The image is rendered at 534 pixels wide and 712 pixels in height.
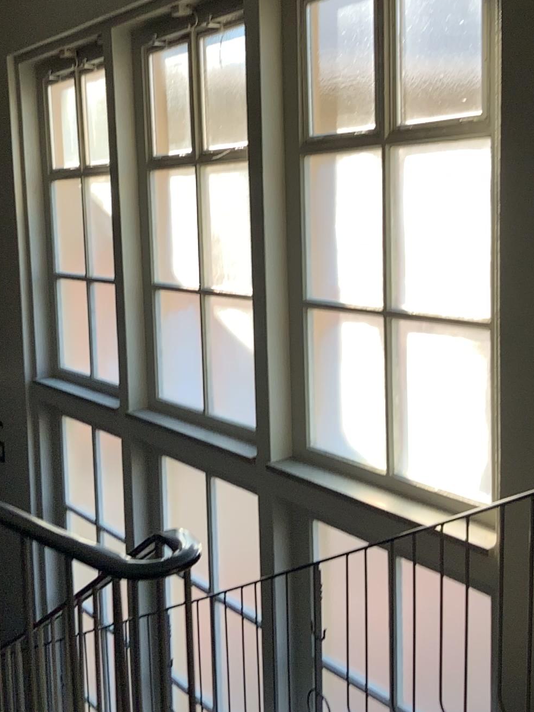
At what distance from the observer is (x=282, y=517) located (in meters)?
5.03

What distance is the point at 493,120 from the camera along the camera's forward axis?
133 inches

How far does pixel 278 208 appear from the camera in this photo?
4.77m

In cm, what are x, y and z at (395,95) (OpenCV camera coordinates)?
(62, -124, 408)

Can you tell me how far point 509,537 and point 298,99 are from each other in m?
2.52

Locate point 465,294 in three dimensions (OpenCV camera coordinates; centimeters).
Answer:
(91, -28, 401)

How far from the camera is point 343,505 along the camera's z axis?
4500mm

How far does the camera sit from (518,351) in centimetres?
343

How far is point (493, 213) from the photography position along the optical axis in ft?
11.2

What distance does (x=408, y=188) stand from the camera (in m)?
4.16

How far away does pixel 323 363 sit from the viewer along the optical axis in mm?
4796

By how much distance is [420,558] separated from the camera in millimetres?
4097

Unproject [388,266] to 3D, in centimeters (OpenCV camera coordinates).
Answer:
(59, -44, 425)

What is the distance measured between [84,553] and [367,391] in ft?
9.98
